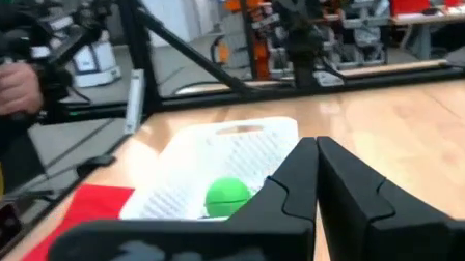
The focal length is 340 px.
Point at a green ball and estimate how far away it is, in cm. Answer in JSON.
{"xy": [228, 194], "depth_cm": 34.6}
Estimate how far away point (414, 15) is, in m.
1.967
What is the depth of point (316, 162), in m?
0.085
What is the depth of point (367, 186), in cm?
7.1
